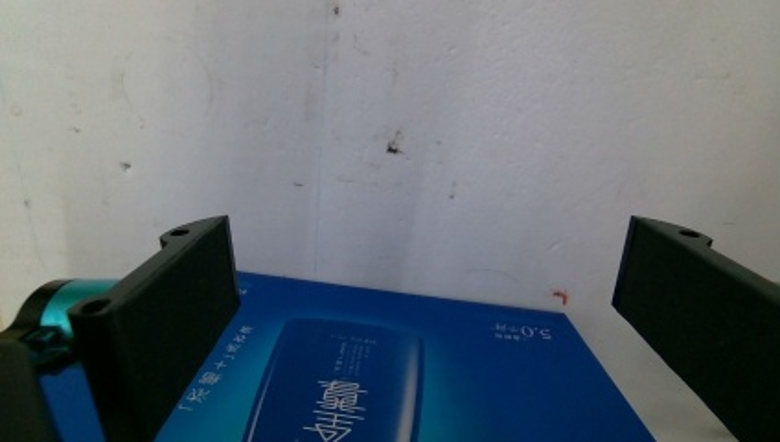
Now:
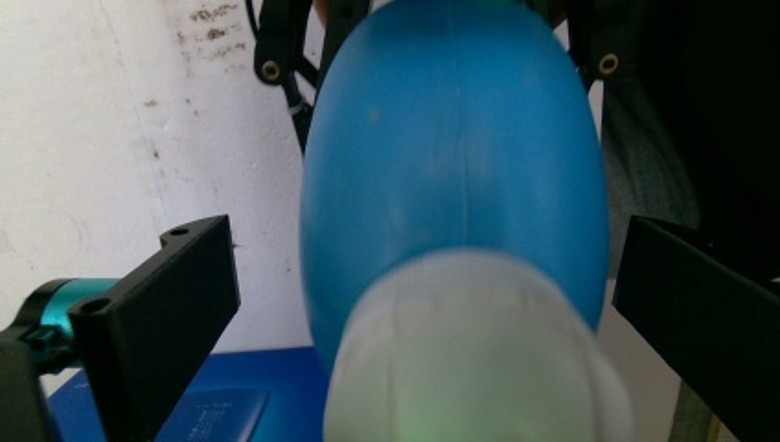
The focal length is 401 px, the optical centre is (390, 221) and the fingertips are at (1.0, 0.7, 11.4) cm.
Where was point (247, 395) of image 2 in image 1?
[391, 336]
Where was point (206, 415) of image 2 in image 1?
[347, 348]
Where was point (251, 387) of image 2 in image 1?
[390, 327]
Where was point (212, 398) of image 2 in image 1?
[346, 330]
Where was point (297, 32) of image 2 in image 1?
out of view
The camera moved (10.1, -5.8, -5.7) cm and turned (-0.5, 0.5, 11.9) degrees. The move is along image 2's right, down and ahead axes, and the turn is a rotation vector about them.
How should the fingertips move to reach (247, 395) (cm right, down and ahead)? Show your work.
In image 1: (391, 336)
Lens distortion: small
With the camera's turn undone = (391, 336) rotated by (0.5, -0.5, -11.9) degrees = (411, 330)
Shift in x = 411 - 247 = 164 px
Pixels from centre = 411 - 390 = 21 px
Depth = (focal length * move right - pixels from centre * move ahead) / shift = (401 * 10.1 - 21 * (-5.7)) / 164 = (4050.1 - (-119.7)) / 164 = 4169.8 / 164 = 25.4 cm
Right of the camera = (x - centre x) * depth / focal length = (247 - 390) * 25.4 / 401 = -9.1 cm
Down from the camera = (y - centre y) * depth / focal length = (395 - 221) * 25.4 / 401 = 11.0 cm
Offset = (right, down, depth) - fingertips = (-9.1, 11.0, 25.4) - (1.0, 0.7, 11.4) = (-10.1, 10.3, 14.0) cm
Between the fingers? no
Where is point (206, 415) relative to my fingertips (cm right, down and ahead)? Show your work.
In image 1: (347, 348)
Lens distortion: small
With the camera's turn undone = (347, 348) rotated by (0.5, -0.5, -11.9) degrees = (370, 351)
Shift in x = 370 - 206 = 164 px
Pixels from centre = 370 - 390 = -20 px
Depth = (focal length * move right - pixels from centre * move ahead) / shift = (401 * 10.1 - (-20) * (-5.7)) / 164 = (4050.1 - 114) / 164 = 3936.1 / 164 = 24.0 cm
Right of the camera = (x - centre x) * depth / focal length = (206 - 390) * 24.0 / 401 = -11.0 cm
Down from the camera = (y - centre y) * depth / focal length = (415 - 221) * 24.0 / 401 = 11.6 cm
Offset = (right, down, depth) - fingertips = (-11.0, 11.6, 24.0) - (1.0, 0.7, 11.4) = (-12.0, 10.9, 12.6) cm
Between the fingers? no
